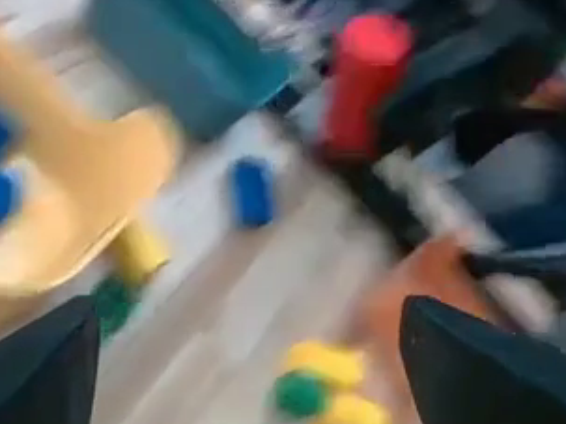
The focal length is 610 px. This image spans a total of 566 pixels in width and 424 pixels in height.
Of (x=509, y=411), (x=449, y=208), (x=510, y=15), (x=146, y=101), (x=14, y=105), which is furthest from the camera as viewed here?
(x=449, y=208)

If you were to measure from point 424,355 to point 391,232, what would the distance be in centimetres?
63.0

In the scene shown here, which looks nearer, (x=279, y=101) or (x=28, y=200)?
(x=28, y=200)

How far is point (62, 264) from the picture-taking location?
1.315 feet

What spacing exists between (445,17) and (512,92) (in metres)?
0.046

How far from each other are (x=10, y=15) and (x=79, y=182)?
0.649ft

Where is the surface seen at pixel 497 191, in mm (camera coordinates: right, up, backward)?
(916, 87, -2793)

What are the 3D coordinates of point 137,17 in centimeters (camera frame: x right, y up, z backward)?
(-13.2, 17.5, -53.6)

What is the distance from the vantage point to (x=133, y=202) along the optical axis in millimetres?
370

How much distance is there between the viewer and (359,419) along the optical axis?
1.654 feet

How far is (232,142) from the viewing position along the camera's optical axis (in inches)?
24.72

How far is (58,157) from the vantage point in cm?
43.6

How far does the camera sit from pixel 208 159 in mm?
590

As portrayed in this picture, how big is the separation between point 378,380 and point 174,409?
231mm

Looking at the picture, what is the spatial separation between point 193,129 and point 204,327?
200 mm

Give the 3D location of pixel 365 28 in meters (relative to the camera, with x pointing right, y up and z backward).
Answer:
(0.036, 0.084, -0.287)

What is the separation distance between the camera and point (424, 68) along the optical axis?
28.1 centimetres

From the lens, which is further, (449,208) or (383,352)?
(449,208)

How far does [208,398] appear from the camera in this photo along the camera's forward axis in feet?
1.475

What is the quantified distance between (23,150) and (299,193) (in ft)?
1.006

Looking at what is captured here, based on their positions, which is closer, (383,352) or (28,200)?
(28,200)

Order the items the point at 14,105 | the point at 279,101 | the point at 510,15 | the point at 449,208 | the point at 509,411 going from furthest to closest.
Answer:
the point at 449,208 > the point at 279,101 > the point at 14,105 > the point at 510,15 > the point at 509,411

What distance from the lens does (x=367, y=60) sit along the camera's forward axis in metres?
0.284
